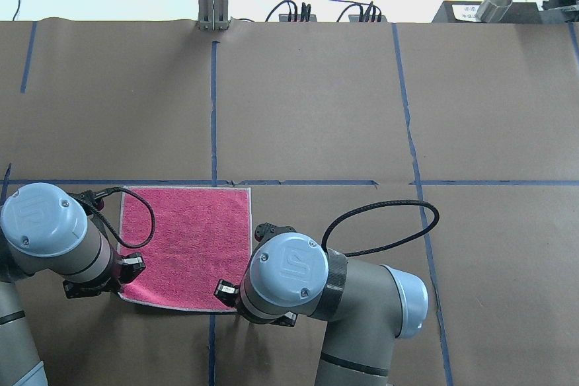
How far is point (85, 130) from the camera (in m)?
0.936
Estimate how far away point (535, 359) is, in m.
0.789
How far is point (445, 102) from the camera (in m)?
0.972
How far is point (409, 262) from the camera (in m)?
0.845
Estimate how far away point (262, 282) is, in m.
0.483
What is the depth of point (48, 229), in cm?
46.3
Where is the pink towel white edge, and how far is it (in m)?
(203, 236), 0.853 m
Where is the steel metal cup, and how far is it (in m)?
(490, 10), 1.077 m
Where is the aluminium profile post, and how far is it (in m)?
(212, 15), 0.992 m
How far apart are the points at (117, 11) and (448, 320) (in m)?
1.057
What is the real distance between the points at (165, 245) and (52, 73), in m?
0.461
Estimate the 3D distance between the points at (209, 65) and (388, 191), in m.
0.456
